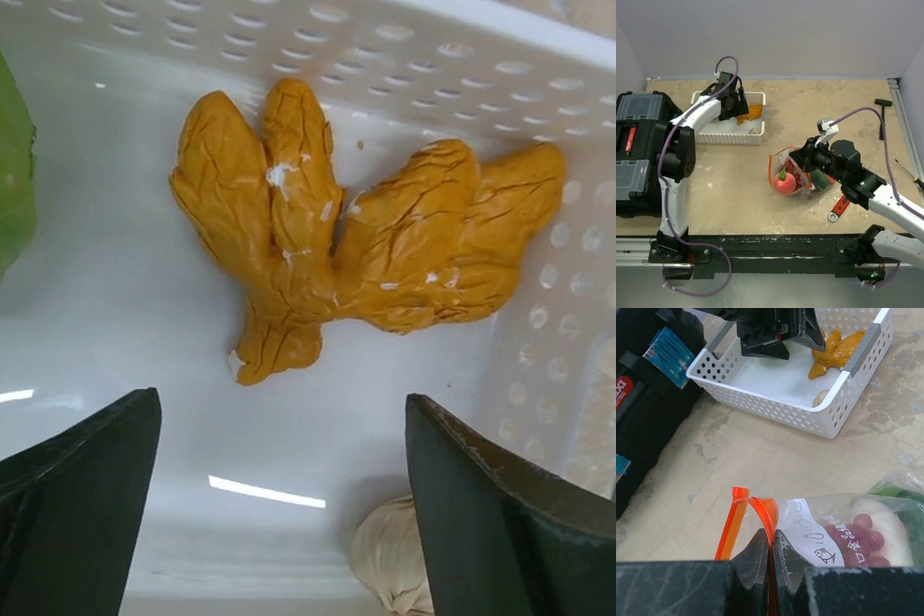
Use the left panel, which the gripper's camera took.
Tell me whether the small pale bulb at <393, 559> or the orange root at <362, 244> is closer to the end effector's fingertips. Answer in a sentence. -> Among the small pale bulb at <393, 559> and the orange root at <362, 244>, the end effector's fingertips are closer to the orange root.
